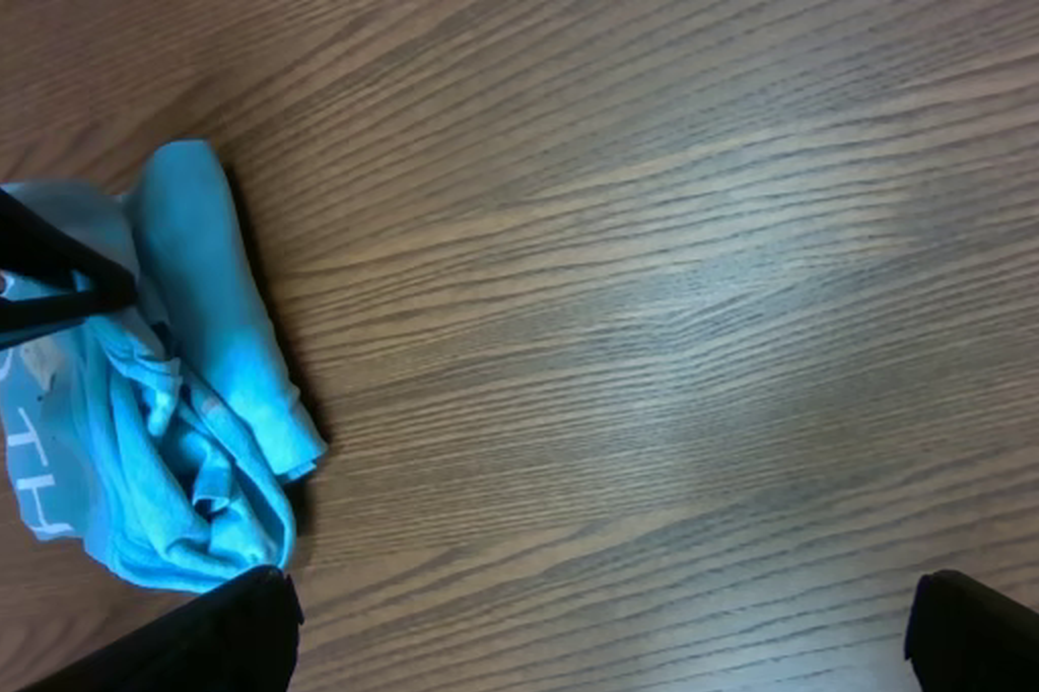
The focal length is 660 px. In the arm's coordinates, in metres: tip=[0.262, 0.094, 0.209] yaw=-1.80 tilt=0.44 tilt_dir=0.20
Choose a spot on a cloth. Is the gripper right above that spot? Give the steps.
Cloth: at (159, 429)
Spot straight below the gripper: (695, 423)
Error right in the image ~ -0.247 m
Error up in the image ~ -0.004 m
Image right, in the arm's axes = (cos(yaw), sin(yaw)) = (cos(-1.80), sin(-1.80)) = (-0.227, -0.974)
Image up, in the arm's axes = (-sin(yaw), cos(yaw)) = (0.974, -0.227)
Move = error right * image right + error up * image up = -0.247 * (-0.227, -0.974) + (-0.004) * (0.974, -0.227) = (0.052, 0.241) m
Target = tip + move = (0.262, 0.094) + (0.052, 0.241) = (0.314, 0.335) m
Length of the move = sqrt(0.052**2 + 0.241**2) = 0.247 m
Lined up (within 0.02 m)? 0.247 >= 0.02, so no
